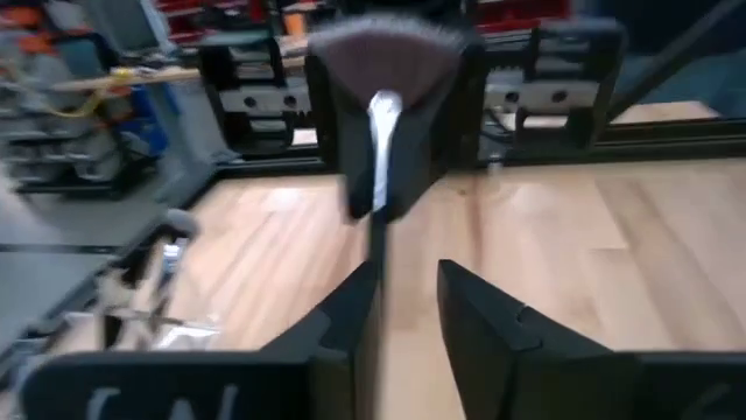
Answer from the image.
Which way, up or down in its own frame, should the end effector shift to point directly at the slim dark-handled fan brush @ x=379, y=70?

up

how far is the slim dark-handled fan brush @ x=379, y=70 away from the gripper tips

8.6 cm

